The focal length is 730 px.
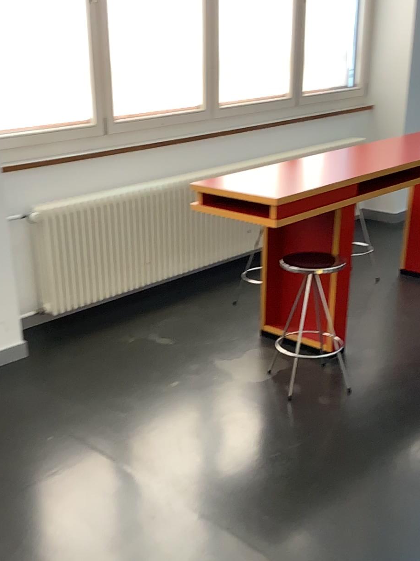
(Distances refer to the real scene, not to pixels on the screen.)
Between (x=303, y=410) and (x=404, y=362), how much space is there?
715 mm

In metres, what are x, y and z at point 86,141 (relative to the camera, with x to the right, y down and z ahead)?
(-0.69, -0.78, 4.15)

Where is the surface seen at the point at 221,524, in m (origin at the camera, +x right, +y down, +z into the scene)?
(0.04, 0.82, 2.41)

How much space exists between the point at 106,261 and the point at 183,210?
606 millimetres

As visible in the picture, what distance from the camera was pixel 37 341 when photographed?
3873 mm

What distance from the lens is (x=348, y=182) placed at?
11.4 ft

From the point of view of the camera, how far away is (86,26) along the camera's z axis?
4105 millimetres

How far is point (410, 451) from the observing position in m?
2.83

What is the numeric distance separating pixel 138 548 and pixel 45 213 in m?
2.10

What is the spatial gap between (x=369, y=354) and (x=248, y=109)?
2.12m

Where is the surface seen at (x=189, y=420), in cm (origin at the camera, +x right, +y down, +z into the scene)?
(-8, 60, 310)

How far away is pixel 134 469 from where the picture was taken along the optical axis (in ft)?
8.99

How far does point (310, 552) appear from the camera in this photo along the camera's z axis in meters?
2.27

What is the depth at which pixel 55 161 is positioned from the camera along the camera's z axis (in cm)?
403

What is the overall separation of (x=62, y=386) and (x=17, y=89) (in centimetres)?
161

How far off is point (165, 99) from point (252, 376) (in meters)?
2.02

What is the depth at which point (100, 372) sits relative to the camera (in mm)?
3545

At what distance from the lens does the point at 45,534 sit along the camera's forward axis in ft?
7.71
